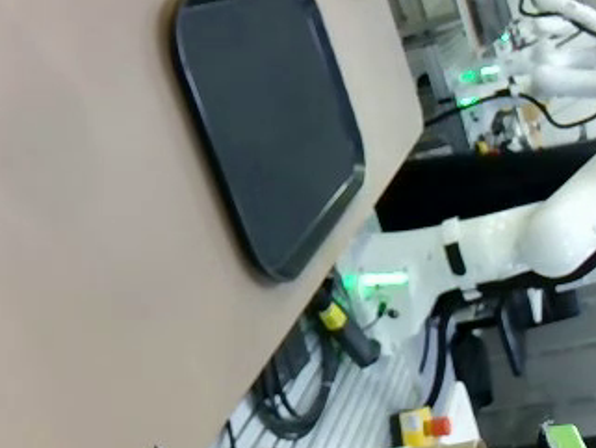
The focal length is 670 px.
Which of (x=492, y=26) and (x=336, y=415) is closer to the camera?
(x=336, y=415)

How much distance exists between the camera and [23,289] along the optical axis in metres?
0.34

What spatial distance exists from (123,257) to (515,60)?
8.062 ft

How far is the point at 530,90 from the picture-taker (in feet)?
7.77

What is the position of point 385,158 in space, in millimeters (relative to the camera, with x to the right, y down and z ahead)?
(122, -91, 940)

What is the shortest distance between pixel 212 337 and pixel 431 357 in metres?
0.91

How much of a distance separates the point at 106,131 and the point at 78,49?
0.188 ft

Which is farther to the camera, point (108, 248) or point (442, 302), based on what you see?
point (442, 302)

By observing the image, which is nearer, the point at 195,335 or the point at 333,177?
the point at 195,335

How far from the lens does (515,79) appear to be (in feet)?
7.93

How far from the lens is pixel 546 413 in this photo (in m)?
3.89

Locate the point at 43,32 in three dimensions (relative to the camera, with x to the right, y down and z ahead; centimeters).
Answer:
(-15.8, -11.8, 39.0)

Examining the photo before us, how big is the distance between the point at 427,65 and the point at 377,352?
1795mm

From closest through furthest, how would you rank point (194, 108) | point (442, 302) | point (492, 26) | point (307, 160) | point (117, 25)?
point (117, 25) < point (194, 108) < point (307, 160) < point (442, 302) < point (492, 26)

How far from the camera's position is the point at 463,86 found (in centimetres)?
261.4

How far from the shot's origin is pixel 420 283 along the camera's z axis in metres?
1.11

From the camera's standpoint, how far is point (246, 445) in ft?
2.48

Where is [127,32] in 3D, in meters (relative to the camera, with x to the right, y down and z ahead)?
(-0.125, -0.138, 0.469)

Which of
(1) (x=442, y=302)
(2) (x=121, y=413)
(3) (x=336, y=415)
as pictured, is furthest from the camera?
(1) (x=442, y=302)

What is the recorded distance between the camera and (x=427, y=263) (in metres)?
1.09

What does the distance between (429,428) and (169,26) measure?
2.899 ft

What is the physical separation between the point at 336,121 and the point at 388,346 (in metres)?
0.49

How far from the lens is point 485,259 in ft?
3.48
